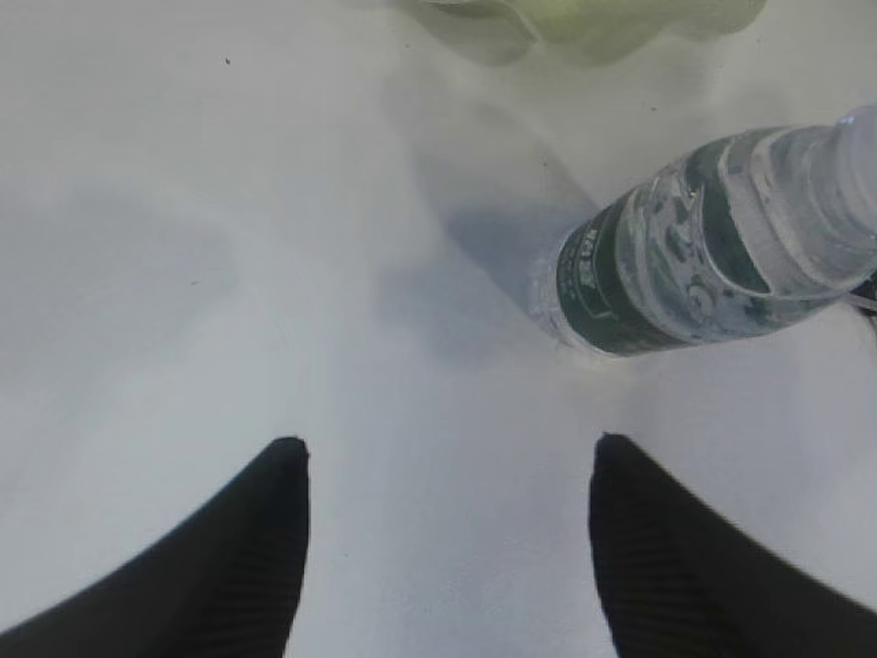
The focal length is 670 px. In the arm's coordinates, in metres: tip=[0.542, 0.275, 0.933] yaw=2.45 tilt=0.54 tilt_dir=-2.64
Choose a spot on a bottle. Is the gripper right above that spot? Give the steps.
Bottle: pixel (750, 233)
Going straight down, the gripper lands at: (360, 434)
Error right in the picture ≈ 0.084 m
Error up in the picture ≈ 0.057 m
Picture right, in the arm's axes = (cos(yaw), sin(yaw)) = (cos(2.45), sin(2.45)) = (-0.770, 0.638)
Picture up, in the arm's axes = (-sin(yaw), cos(yaw)) = (-0.638, -0.770)
Move = error right × picture right + error up × picture up = 0.084 × (-0.770, 0.638) + 0.057 × (-0.638, -0.770) = (-0.101, 0.010) m
Goal = tip + move = (0.542, 0.275) + (-0.101, 0.010) = (0.441, 0.285) m
Distance to move = √((-0.101)² + 0.010²) = 0.101 m
Lined up (within 0.02 m)? 0.101 ≥ 0.02, so no
